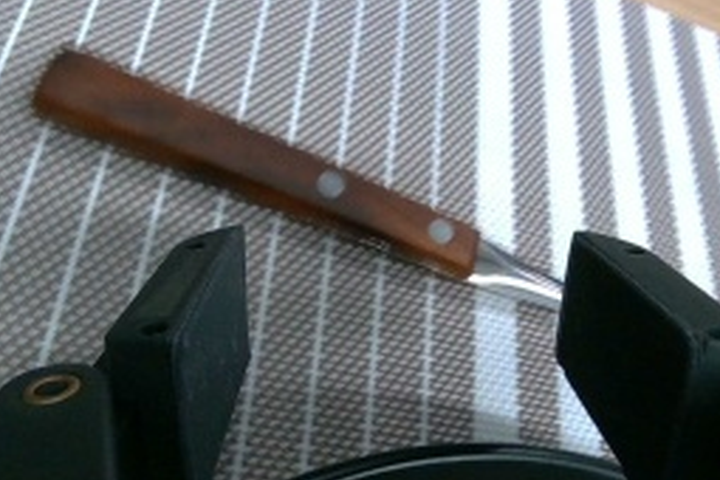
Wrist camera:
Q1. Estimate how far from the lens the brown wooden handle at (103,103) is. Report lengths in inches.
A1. 5.0

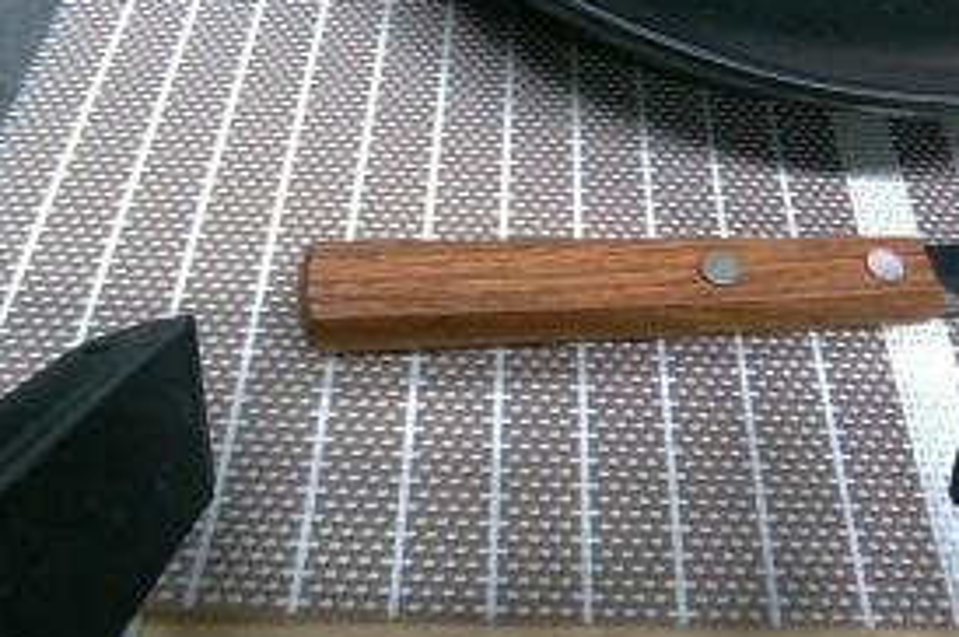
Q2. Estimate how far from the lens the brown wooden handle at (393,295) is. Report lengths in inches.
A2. 4.3

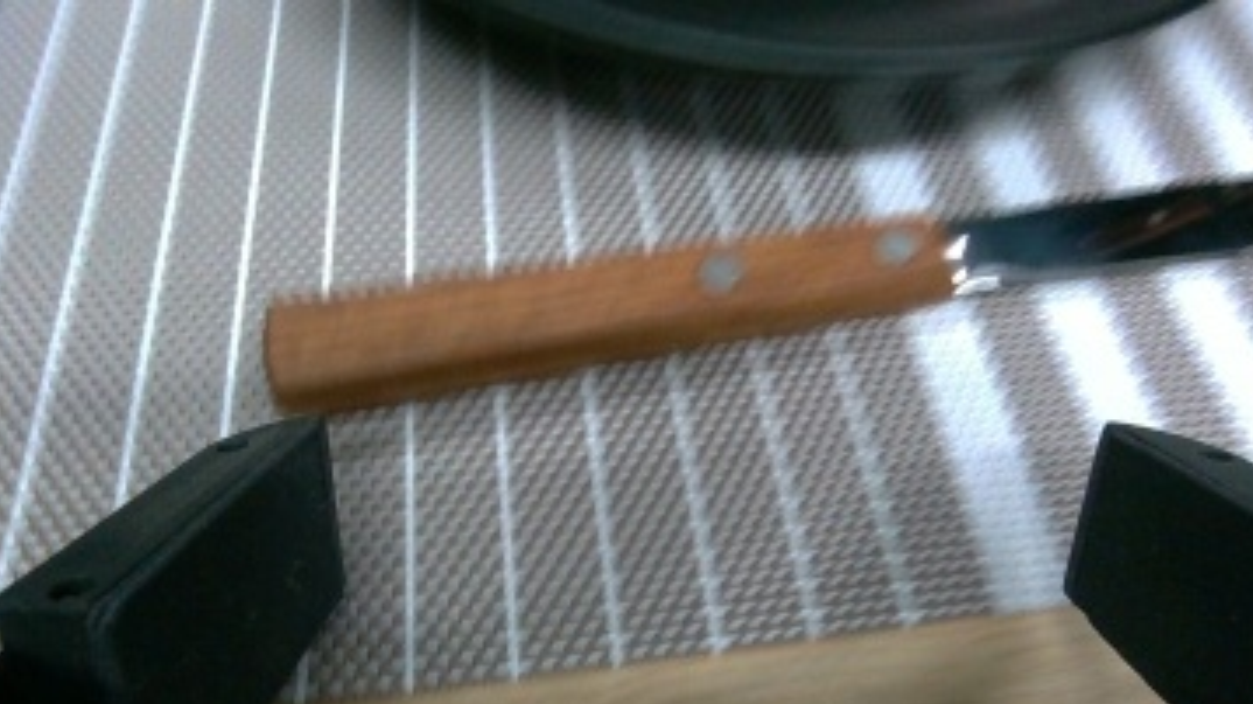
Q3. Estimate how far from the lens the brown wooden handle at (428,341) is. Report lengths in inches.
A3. 3.9

